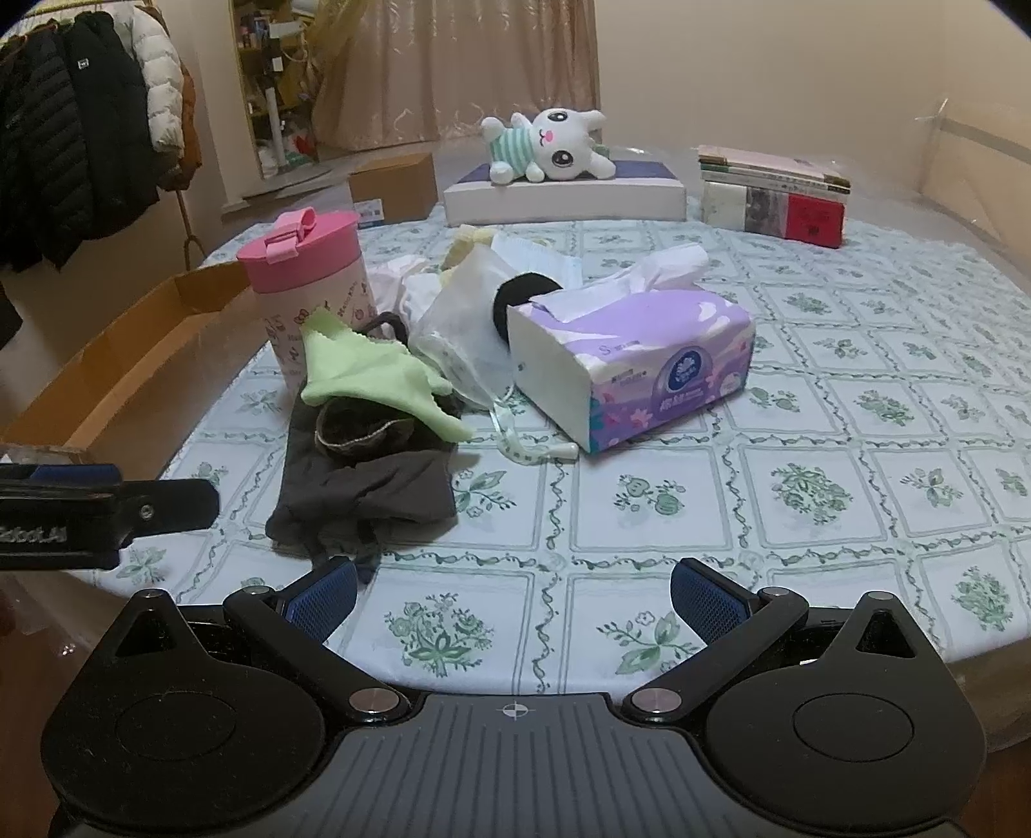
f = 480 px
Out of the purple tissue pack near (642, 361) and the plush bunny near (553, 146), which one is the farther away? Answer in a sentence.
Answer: Of the two, the purple tissue pack near (642, 361) and the plush bunny near (553, 146), the farther is the plush bunny.
